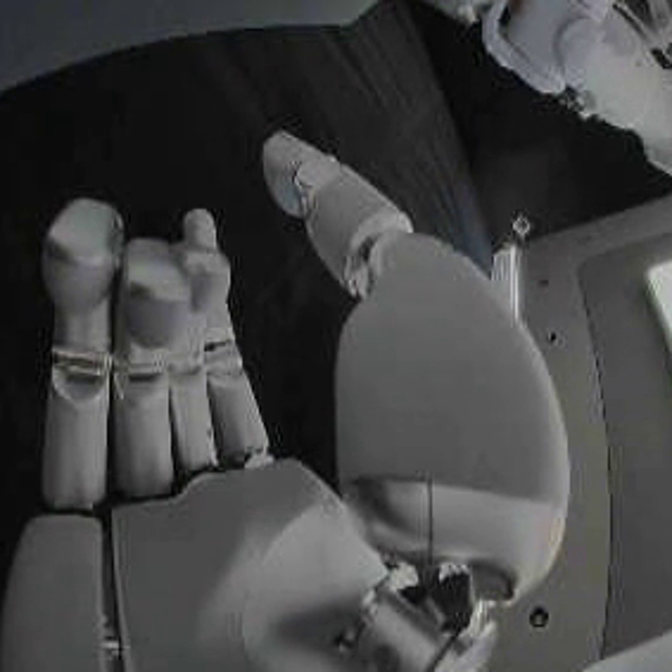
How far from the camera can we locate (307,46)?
100.0 centimetres

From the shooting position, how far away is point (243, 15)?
0.353 m

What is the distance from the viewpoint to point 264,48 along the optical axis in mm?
823

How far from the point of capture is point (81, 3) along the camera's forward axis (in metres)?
0.137

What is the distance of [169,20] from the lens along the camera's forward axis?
0.249m

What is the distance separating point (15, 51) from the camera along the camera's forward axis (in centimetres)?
11.7

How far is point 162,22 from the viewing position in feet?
0.796
